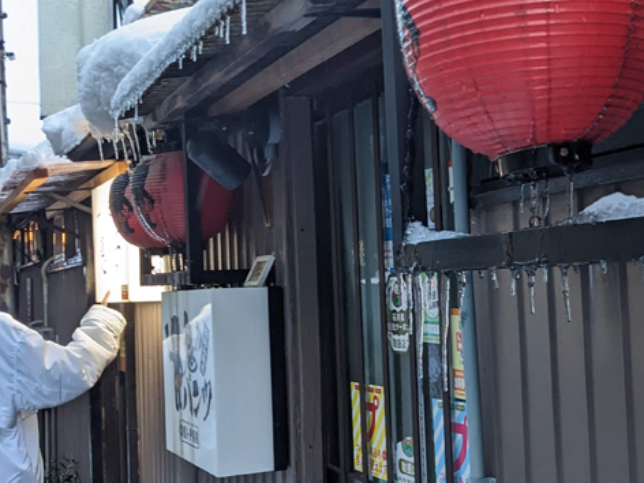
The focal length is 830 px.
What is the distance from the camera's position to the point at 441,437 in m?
3.58

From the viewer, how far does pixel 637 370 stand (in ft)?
7.46

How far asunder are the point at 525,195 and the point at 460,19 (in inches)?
44.0

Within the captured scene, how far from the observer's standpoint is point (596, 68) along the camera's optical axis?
5.70 ft

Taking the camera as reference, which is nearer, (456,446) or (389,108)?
(389,108)

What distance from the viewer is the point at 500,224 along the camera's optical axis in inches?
115

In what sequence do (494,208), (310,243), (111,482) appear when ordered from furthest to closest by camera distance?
(111,482) > (310,243) > (494,208)

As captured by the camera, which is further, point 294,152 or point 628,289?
point 294,152

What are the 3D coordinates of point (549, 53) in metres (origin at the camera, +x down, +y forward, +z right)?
(-0.38, 1.69, 0.47)

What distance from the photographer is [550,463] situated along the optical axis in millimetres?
2625

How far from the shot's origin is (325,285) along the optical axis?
187 inches

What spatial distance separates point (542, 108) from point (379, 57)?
2239 millimetres

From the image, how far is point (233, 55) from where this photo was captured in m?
3.49

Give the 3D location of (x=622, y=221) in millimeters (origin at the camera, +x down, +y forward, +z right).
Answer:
(-40, 1630, 602)

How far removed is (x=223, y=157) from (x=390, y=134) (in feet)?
8.88

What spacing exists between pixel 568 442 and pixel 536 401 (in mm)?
191

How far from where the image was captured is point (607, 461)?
238cm

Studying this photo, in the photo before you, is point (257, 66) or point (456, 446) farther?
point (257, 66)

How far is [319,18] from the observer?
3.04 metres

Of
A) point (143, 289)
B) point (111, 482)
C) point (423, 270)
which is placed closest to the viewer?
point (423, 270)

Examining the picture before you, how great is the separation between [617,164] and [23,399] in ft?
12.5

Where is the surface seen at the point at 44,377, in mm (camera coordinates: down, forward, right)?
(793, 4897, -1613)

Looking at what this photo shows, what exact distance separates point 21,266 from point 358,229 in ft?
42.4
